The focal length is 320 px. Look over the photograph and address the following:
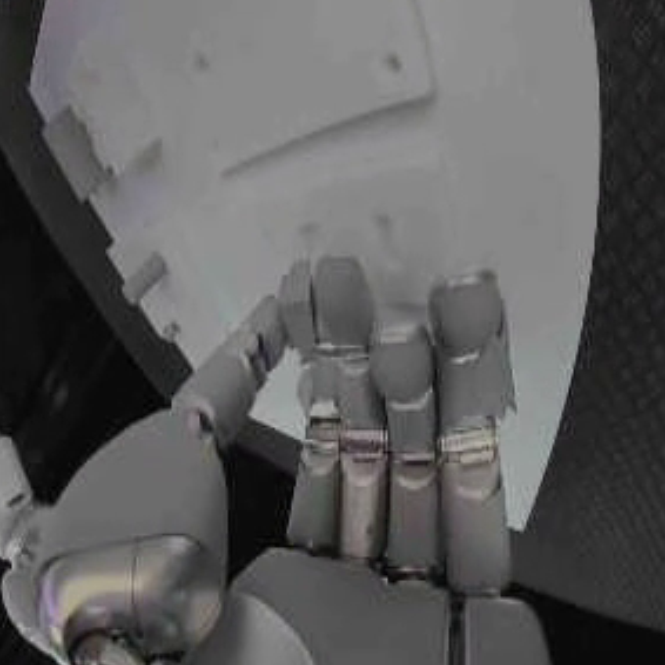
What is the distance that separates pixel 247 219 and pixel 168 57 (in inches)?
3.17

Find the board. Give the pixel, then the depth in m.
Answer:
(323, 17), 0.086 m

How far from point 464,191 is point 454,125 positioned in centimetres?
1.9

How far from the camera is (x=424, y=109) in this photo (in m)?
0.097

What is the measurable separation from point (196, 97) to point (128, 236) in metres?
0.176

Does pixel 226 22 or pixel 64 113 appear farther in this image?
pixel 64 113

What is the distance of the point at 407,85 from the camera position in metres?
0.089

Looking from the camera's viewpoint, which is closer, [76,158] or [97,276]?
[76,158]

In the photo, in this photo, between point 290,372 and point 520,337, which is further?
point 290,372

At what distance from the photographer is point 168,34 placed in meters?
0.112

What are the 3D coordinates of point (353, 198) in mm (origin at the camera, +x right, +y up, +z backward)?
(9, 42, -122)

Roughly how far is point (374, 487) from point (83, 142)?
0.259 meters

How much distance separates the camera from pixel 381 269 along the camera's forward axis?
0.442ft

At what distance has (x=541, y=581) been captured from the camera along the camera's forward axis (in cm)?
22.7

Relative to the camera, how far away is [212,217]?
178 mm

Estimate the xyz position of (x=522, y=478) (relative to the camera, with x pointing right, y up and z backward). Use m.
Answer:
(0.120, -0.068, -0.169)

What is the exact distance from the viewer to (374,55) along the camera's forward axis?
87 mm

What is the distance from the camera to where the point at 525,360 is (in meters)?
0.130
